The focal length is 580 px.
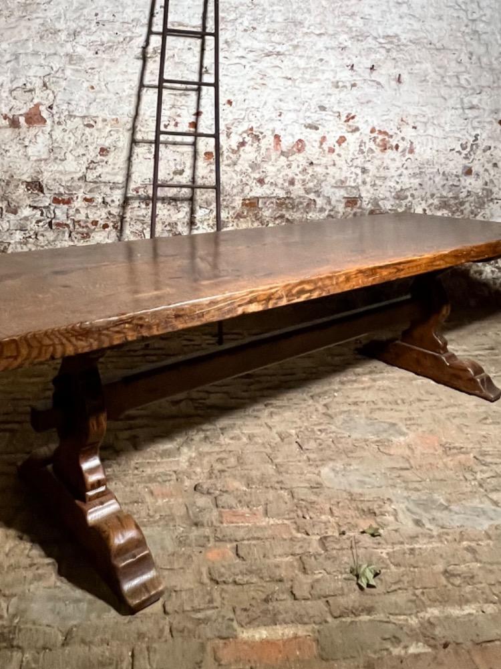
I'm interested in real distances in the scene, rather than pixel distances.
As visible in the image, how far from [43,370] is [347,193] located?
2.23m

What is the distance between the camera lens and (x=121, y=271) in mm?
1715

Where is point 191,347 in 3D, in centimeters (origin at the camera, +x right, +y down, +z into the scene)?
(-34, 8, 338)

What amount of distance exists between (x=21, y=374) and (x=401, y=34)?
307cm

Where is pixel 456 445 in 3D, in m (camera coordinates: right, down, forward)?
(0.81, 0.44, 2.28)

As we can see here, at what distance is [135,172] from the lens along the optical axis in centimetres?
344

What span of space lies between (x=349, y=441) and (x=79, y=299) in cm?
132

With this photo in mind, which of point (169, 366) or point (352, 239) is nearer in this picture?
point (169, 366)

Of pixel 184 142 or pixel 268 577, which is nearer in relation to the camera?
pixel 268 577

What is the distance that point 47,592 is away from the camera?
1517 millimetres

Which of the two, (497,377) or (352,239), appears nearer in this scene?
(352,239)

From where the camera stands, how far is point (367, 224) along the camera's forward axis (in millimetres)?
2906

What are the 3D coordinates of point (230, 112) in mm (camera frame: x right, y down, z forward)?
(-120, -1348, 3518)

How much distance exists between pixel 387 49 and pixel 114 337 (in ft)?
10.6

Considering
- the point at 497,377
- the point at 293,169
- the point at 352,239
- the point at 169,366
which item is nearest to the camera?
the point at 169,366

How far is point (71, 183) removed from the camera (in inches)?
132

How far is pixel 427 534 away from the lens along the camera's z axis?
5.77 ft

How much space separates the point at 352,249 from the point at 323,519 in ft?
3.19

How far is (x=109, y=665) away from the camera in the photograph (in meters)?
1.31

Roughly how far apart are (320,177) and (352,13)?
39.2 inches

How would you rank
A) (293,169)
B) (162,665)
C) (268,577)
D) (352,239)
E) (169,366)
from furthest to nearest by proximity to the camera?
1. (293,169)
2. (352,239)
3. (169,366)
4. (268,577)
5. (162,665)

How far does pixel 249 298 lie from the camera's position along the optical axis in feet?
5.03

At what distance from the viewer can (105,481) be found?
1.70 metres
